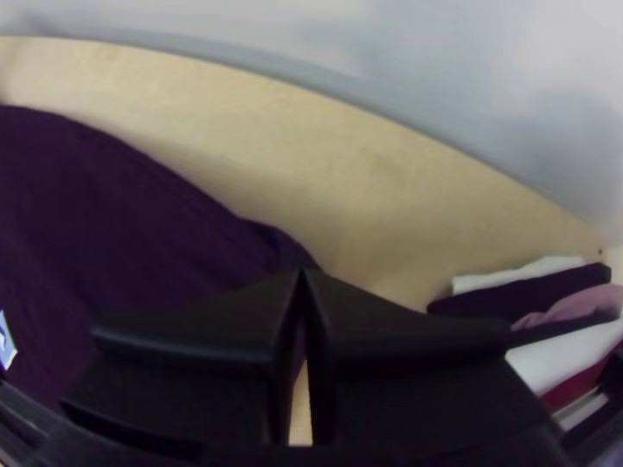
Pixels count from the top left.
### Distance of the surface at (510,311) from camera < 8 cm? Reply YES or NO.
NO

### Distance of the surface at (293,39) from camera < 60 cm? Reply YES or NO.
YES

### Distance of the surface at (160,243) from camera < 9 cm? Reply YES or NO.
NO

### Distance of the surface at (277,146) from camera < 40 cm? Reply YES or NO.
YES

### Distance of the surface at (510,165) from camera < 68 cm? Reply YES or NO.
YES

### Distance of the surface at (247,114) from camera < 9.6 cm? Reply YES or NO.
NO

